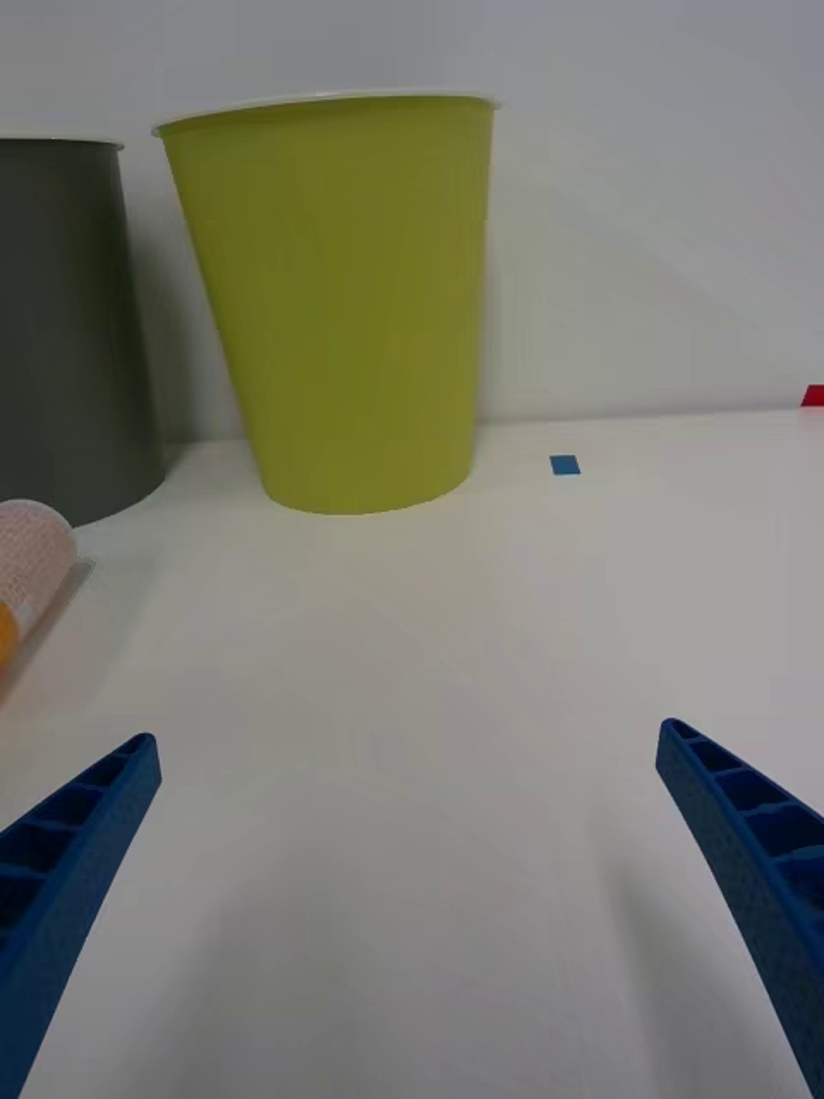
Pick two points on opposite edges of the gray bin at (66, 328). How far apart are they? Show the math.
Actual size ~ 23.0 cm
Edges: (83, 141), (83, 522)
Apparent size = 522 - 141 = 381 px
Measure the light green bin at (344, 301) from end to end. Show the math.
Actual size ~ 23.0 cm
Edges: (324, 97), (332, 514)
Apparent size = sqrt((332 - 324)**2 + (514 - 97)**2) = 417 px
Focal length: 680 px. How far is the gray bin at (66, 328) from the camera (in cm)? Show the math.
Depth = focal length * actual size / apparent size = 680 * 23.0 / 381 = 41.0 cm
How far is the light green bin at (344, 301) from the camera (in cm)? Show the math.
Depth = focal length * actual size / apparent size = 680 * 23.0 / 417 = 37.5 cm
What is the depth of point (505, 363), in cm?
56.5
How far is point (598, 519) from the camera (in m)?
0.415
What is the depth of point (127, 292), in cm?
44.8
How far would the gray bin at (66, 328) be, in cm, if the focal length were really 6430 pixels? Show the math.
Depth = focal length * actual size / apparent size = 6430 * 23.0 / 381 = 388.2 cm
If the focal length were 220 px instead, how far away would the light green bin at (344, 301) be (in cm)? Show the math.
Depth = focal length * actual size / apparent size = 220 * 23.0 / 417 = 12.1 cm
